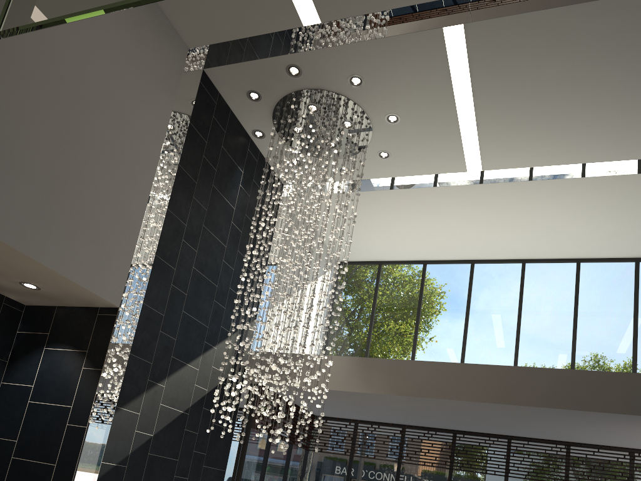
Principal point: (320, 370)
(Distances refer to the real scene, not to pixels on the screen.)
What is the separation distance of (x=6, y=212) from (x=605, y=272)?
28.2 ft

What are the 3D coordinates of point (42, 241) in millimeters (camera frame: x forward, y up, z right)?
(4490, 1071, -2315)

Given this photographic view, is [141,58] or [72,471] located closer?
[72,471]

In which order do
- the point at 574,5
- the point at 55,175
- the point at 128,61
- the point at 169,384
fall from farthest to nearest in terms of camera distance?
the point at 169,384
the point at 128,61
the point at 574,5
the point at 55,175

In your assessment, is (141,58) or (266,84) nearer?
(141,58)

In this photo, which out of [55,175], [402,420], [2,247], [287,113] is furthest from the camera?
[402,420]

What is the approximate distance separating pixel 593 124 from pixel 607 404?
10.6 ft

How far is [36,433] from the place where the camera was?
207 inches

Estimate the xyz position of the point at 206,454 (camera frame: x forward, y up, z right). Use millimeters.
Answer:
(6942, -1082, -1461)

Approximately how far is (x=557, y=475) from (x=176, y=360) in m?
5.92

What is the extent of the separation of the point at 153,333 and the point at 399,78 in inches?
154

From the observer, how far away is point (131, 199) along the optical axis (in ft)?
17.7

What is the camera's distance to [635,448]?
7993 millimetres

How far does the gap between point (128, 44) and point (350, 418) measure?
21.1ft

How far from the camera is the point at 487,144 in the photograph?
6807 millimetres

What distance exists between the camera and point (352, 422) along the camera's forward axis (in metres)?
9.66

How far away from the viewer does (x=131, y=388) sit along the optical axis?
559 centimetres

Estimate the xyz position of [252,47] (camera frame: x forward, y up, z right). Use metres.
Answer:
(5.93, 3.54, -0.75)

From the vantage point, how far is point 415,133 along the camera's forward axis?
268 inches

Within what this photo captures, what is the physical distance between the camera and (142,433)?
5781 millimetres

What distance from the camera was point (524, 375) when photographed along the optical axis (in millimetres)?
6659

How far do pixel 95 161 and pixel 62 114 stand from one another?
47 centimetres

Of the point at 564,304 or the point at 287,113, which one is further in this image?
the point at 564,304
